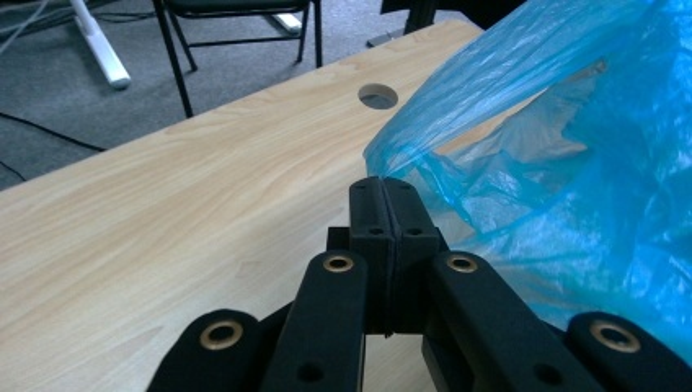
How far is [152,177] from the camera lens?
0.339 m

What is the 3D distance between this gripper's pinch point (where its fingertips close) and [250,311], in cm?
19.8

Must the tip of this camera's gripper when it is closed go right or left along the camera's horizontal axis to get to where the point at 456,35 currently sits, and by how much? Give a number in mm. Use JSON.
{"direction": "right", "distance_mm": 160}

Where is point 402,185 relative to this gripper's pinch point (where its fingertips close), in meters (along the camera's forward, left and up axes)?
(-0.002, -0.008, 0.011)

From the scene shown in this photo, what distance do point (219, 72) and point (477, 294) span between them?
60.24 inches

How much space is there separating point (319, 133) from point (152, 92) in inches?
46.73

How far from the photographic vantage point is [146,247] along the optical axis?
29.6cm

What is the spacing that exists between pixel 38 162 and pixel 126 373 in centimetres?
118.0

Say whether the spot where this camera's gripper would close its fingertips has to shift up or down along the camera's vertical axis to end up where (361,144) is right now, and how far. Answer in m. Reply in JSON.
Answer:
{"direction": "up", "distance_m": 0.064}

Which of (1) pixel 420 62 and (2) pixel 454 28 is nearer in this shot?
(1) pixel 420 62

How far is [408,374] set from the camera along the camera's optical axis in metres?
0.257

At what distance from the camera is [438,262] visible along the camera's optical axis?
0.074 meters

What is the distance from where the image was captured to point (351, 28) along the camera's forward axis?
1676 millimetres

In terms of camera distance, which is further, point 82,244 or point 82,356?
point 82,244

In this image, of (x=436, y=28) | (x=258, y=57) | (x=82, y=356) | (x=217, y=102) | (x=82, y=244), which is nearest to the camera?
(x=82, y=356)

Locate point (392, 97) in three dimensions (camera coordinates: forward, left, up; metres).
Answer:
(0.445, -0.058, 0.125)

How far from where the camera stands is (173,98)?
4.256 feet

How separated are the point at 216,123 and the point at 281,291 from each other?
209 millimetres

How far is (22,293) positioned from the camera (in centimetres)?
26.6

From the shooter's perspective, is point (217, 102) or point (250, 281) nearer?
point (250, 281)

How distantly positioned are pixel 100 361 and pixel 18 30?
179.8 centimetres

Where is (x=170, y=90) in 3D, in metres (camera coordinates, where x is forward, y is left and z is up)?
(1.320, 0.657, 0.397)

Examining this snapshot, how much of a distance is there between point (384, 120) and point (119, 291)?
0.309 m

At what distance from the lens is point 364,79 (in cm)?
45.9

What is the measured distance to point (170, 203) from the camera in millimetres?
324

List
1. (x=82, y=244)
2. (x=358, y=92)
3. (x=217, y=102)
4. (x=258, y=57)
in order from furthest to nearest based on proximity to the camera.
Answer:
(x=258, y=57) > (x=217, y=102) > (x=358, y=92) > (x=82, y=244)

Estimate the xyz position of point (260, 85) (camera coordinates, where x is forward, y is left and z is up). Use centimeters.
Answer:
(137.5, 33.3, 43.1)
